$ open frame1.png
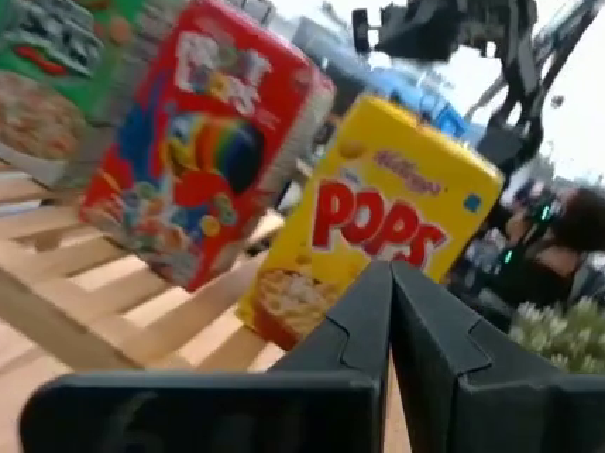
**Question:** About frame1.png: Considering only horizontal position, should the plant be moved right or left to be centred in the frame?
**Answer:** Left

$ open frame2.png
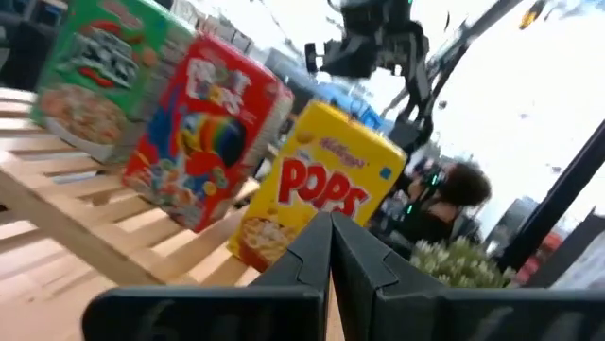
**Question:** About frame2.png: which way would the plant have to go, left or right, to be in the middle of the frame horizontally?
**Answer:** Left

